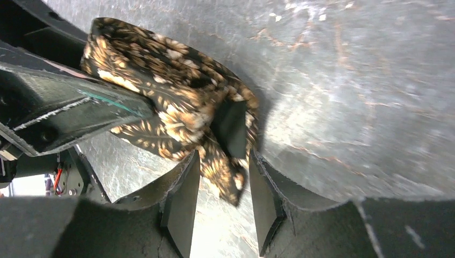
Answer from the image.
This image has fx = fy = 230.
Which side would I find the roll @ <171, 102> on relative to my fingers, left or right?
left
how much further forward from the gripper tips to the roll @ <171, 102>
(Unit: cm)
1.6 cm
